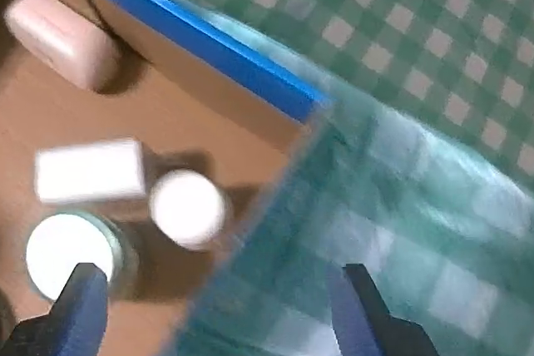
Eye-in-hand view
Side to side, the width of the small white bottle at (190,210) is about 0.03 meters.
